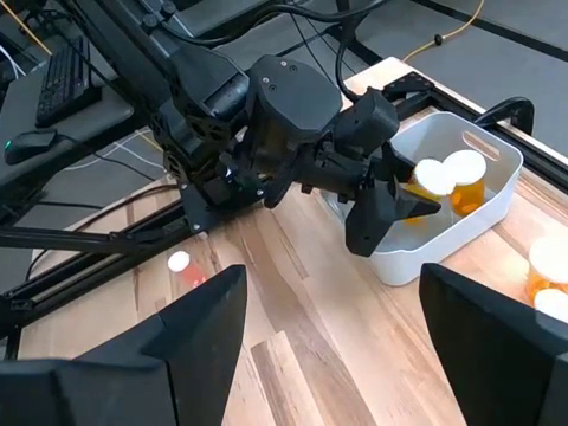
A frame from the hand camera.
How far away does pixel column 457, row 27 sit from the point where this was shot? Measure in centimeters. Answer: Estimated at 232.0 cm.
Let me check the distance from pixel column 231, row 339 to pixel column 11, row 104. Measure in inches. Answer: The distance is about 48.7 in.
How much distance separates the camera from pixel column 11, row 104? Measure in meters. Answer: Roughly 1.047 m.
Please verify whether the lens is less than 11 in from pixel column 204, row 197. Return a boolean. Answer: false
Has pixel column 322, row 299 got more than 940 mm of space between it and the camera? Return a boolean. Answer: false
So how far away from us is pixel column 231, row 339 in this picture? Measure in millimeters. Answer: 89 mm from the camera.
